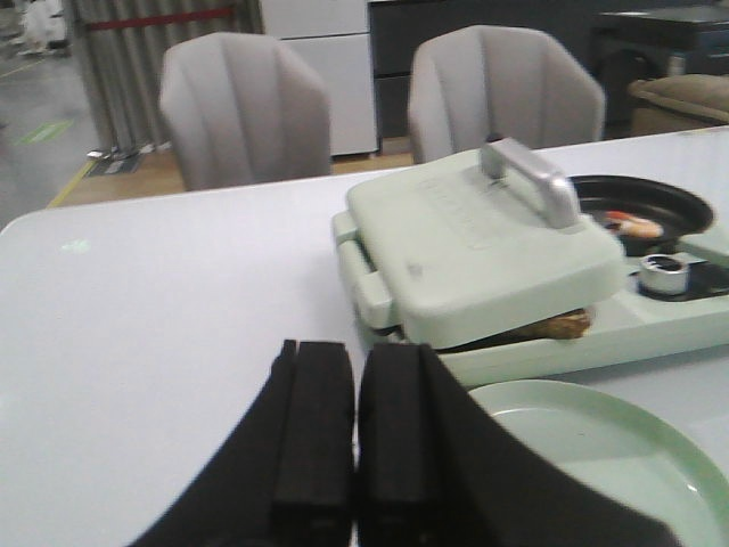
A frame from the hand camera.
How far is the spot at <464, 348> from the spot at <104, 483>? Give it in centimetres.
From the spot at <464, 348> to the spot at <104, 483> it is 26.2 centimetres.
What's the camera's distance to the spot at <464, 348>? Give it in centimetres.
Relative to the camera, the spot at <464, 348> sits at a depth of 39.8 centimetres.
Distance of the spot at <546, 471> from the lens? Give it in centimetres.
The distance between the lens and the spot at <546, 471> is 7.1 centimetres.
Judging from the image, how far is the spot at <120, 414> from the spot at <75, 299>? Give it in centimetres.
Straight-line distance, the spot at <120, 414> to the spot at <75, 299>: 22.6 centimetres.
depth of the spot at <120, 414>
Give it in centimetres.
The range from the camera to the spot at <120, 414> is 44.1 centimetres.
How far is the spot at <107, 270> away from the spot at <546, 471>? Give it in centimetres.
The straight-line distance between the spot at <107, 270> and the spot at <546, 471> is 68.6 centimetres.
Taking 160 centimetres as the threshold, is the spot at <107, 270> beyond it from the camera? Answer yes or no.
no
